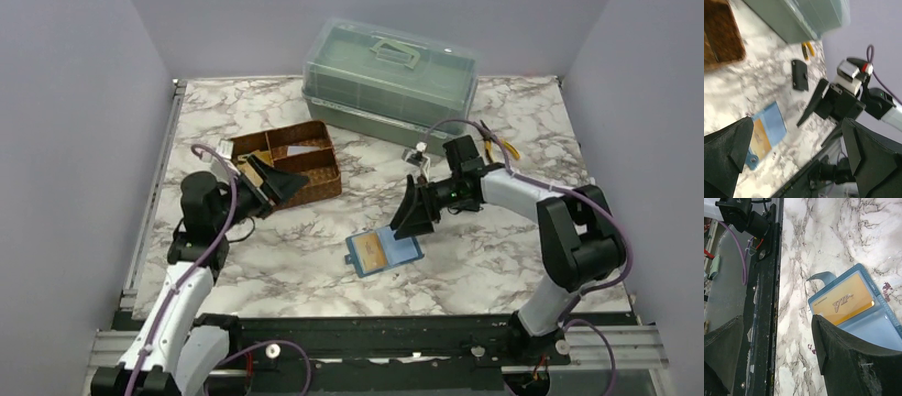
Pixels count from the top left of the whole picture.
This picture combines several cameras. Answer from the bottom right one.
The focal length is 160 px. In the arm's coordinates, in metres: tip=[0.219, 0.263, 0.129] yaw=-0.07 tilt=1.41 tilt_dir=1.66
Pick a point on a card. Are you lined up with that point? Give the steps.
Card: pixel (848, 303)
Going straight down, the gripper lands at: (842, 339)
Gap right in the image ≈ 0.024 m
Gap up in the image ≈ 0.042 m
Image right, in the arm's axes = (cos(yaw), sin(yaw)) = (cos(-0.07), sin(-0.07)) = (0.998, -0.070)
Image up, in the arm's axes = (-sin(yaw), cos(yaw)) = (0.070, 0.998)
Move = gap right · image right + gap up · image up = 0.024 · (0.998, -0.070) + 0.042 · (0.070, 0.998) = (0.027, 0.040) m
Target = tip + move = (0.219, 0.263) + (0.027, 0.040) = (0.246, 0.303) m
Length of the move = √(0.027² + 0.040²) = 0.048 m
Lined up (within 0.02 m)? 0.048 ≥ 0.02, so no
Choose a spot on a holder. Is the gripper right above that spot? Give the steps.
Holder: pixel (882, 328)
Going straight down, the gripper lands at: (842, 339)
Gap right in the image ≈ 0.055 m
Gap up in the image ≈ 0.002 m
Image right, in the arm's axes = (cos(yaw), sin(yaw)) = (cos(-0.07), sin(-0.07)) = (0.998, -0.070)
Image up, in the arm's axes = (-sin(yaw), cos(yaw)) = (0.070, 0.998)
Move = gap right · image right + gap up · image up = 0.055 · (0.998, -0.070) + 0.002 · (0.070, 0.998) = (0.055, -0.002) m
Target = tip + move = (0.219, 0.263) + (0.055, -0.002) = (0.274, 0.261) m
Length of the move = √(0.055² + (-0.002)²) = 0.055 m
Lined up (within 0.02 m)? 0.055 ≥ 0.02, so no
